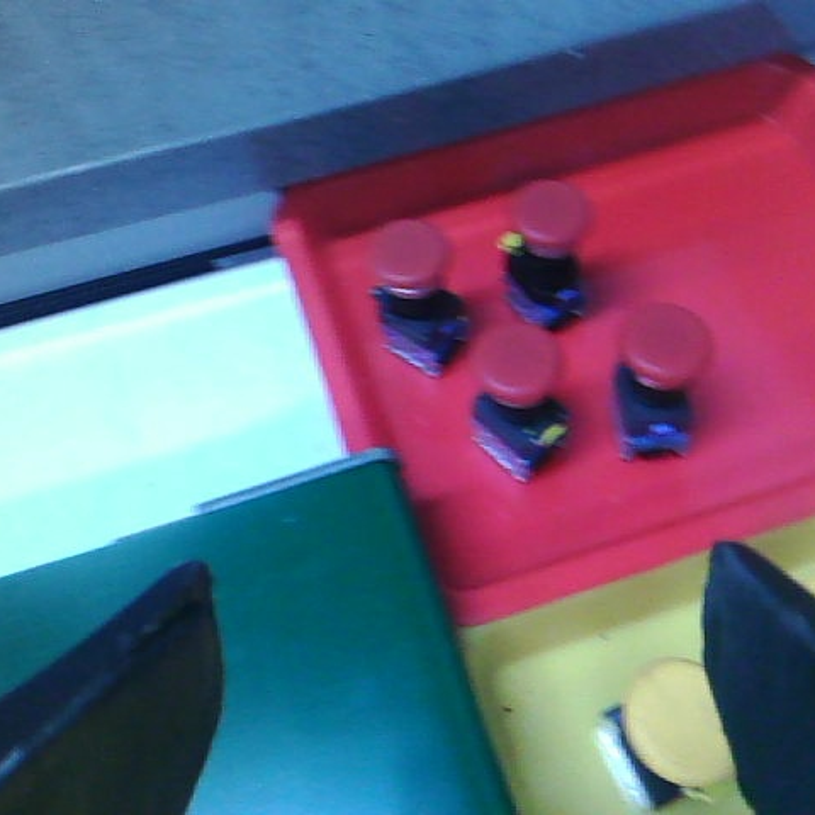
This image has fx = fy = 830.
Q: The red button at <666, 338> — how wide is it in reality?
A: 0.035 m
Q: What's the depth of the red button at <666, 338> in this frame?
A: 0.338 m
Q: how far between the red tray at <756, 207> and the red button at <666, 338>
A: 0.177 m
